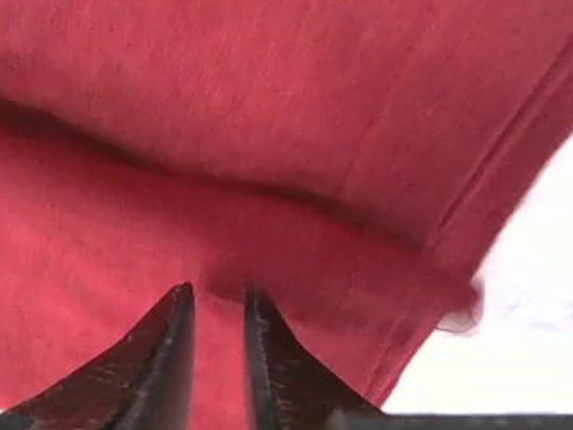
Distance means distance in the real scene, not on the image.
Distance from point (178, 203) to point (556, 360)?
9.3 centimeters
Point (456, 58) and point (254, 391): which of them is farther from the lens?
Point (456, 58)
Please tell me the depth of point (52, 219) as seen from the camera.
15.6 centimeters
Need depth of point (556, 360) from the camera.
15.7 centimeters
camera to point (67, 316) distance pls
17.5 centimeters
